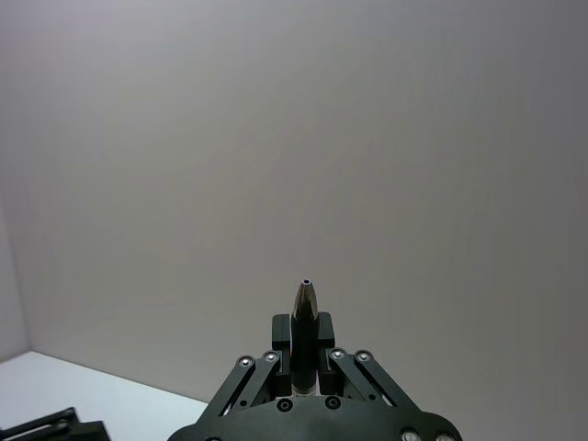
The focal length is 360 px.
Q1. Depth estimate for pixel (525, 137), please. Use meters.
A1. 0.31 m

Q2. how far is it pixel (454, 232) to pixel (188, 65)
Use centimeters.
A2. 38 cm

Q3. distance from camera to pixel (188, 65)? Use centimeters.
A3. 46 cm

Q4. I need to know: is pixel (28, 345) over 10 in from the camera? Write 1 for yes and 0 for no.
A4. 1

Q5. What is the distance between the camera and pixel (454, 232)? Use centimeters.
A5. 35 cm

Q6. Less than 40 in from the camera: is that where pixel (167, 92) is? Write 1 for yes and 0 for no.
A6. 1

